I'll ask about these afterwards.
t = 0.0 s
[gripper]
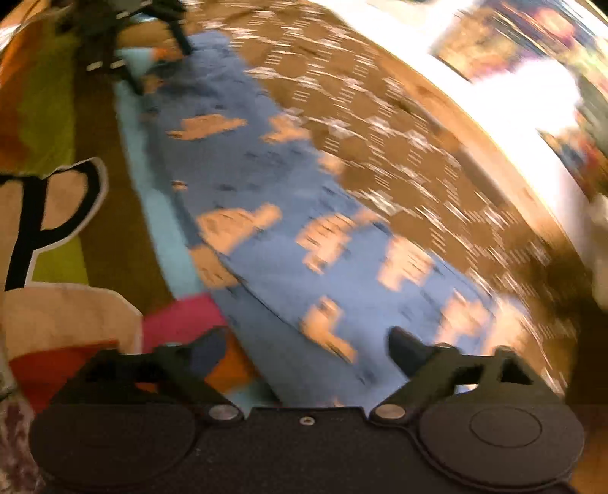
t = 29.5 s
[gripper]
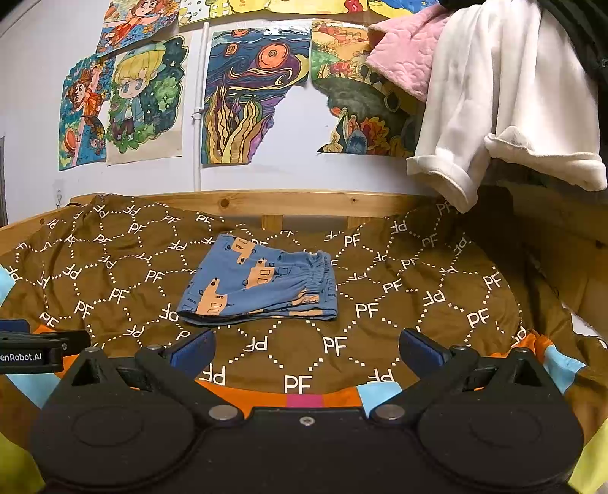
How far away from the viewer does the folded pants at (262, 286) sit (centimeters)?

Approx. 41.2 cm

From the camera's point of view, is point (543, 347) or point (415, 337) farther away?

Point (543, 347)

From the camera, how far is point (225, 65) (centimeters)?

Approx. 56.4 cm

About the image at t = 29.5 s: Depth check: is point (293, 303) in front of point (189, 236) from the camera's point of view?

Yep

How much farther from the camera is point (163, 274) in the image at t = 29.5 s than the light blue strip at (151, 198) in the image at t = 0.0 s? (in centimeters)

20.4 cm

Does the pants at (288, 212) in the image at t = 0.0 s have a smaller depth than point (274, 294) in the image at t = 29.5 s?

Yep

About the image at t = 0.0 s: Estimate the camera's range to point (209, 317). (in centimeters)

Approx. 19.5 cm

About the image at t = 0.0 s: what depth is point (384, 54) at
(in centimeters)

Approx. 48.1 cm

